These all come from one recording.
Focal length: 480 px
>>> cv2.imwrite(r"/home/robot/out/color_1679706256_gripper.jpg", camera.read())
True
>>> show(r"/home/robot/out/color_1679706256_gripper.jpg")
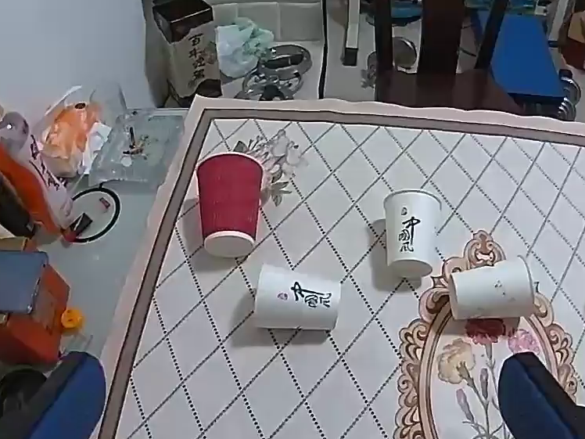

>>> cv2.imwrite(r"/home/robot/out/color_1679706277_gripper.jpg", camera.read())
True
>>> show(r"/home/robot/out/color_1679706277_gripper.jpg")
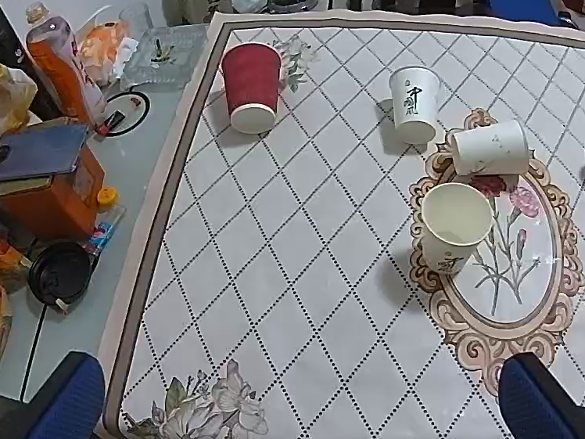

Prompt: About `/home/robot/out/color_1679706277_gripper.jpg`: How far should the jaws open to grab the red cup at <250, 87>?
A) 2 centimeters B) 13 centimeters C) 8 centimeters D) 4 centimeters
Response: C) 8 centimeters

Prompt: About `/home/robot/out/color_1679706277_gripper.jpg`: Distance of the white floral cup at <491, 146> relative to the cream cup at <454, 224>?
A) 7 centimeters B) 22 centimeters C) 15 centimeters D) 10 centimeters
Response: C) 15 centimeters

